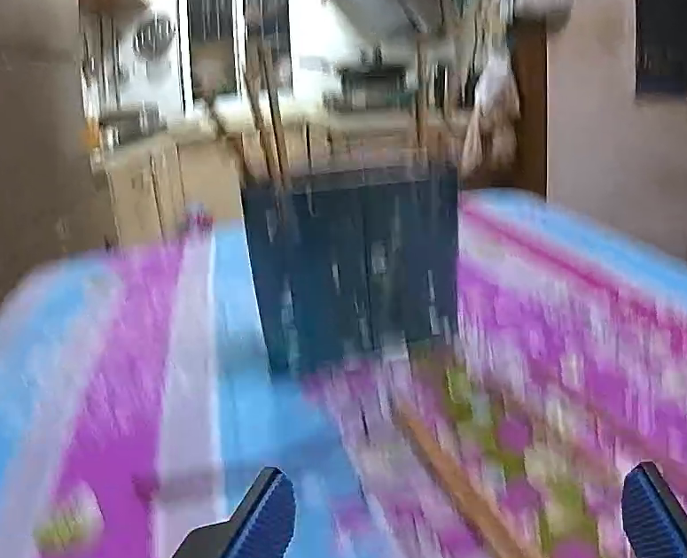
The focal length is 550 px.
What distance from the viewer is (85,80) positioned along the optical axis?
281.0 cm

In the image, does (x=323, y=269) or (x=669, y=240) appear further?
(x=669, y=240)

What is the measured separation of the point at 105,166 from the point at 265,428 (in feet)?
5.323

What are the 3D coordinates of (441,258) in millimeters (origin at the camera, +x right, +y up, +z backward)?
(67, 14, -371)

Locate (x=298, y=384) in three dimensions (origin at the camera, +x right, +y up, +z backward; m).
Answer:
(-0.032, -0.072, -0.370)

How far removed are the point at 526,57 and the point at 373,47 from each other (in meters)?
1.922

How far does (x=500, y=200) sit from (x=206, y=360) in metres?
0.563

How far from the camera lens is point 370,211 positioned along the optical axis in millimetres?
341

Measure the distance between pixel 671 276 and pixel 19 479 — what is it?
1.933ft

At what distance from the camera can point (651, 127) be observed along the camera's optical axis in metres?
1.606

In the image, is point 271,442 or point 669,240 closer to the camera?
point 271,442

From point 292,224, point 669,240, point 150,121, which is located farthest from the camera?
point 150,121

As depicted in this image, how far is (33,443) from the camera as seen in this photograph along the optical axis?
33.0 centimetres

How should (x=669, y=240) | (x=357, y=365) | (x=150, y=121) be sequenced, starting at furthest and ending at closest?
(x=150, y=121) > (x=669, y=240) > (x=357, y=365)

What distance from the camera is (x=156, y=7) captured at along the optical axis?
3.105 metres

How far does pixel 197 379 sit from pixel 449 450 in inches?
7.89

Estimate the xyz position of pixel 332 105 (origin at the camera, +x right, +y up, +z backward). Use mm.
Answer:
(-71, 801, -2458)

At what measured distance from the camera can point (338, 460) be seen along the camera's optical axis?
29.0 cm

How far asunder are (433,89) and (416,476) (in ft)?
6.652

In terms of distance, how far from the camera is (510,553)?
0.209 metres

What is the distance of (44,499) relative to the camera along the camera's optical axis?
0.276 meters

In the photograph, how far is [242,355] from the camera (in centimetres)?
41.8

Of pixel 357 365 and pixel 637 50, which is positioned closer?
pixel 357 365
